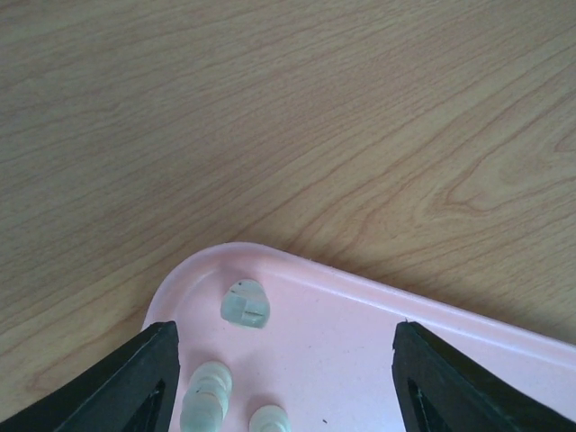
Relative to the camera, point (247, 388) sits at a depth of 140 millimetres.
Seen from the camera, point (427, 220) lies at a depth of 162 millimetres.
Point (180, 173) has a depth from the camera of 150 millimetres.
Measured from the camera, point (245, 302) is 109 millimetres away.
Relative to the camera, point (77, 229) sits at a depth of 142 millimetres.
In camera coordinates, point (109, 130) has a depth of 148 millimetres.
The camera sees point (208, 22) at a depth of 160 millimetres.
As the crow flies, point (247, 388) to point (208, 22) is 159 millimetres.
